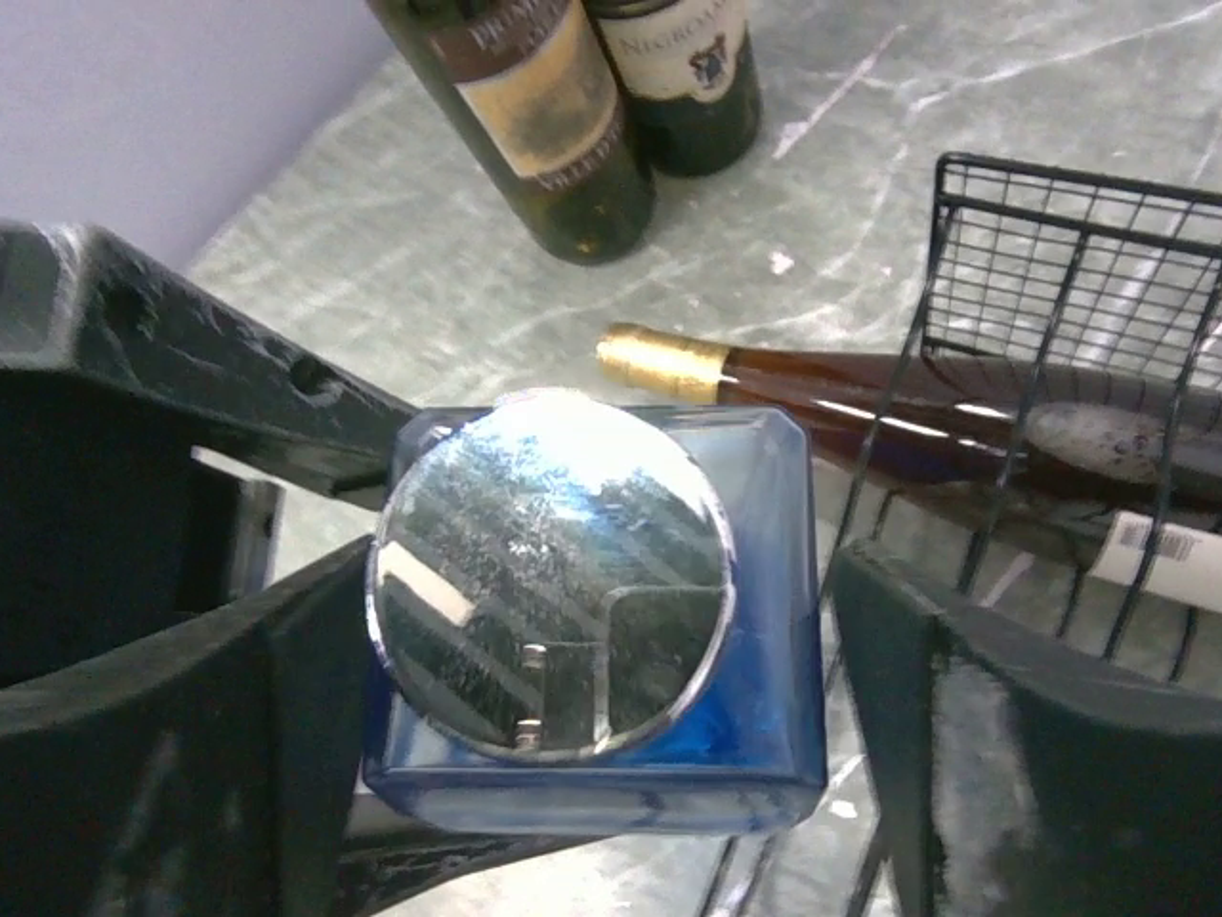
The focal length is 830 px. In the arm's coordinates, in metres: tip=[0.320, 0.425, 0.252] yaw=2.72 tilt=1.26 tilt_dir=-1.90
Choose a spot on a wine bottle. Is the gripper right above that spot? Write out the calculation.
Wine bottle: pixel (1087, 472)
Spot straight below the gripper: (617, 558)
Offset right in the image ≈ 0.117 m
Offset up in the image ≈ 0.061 m
Image right, in the arm's axes = (cos(yaw), sin(yaw)) = (cos(2.72), sin(2.72)) = (-0.912, 0.409)
Image up, in the arm's axes = (-sin(yaw), cos(yaw)) = (-0.409, -0.912)
Move = offset right × image right + offset up × image up = 0.117 × (-0.912, 0.409) + 0.061 × (-0.409, -0.912) = (-0.132, -0.008) m
Target = tip + move = (0.320, 0.425) + (-0.132, -0.008) = (0.188, 0.417) m
Distance to move = √((-0.132)² + (-0.008)²) = 0.132 m
Lined up (within 0.02 m)? 0.132 ≥ 0.02, so no
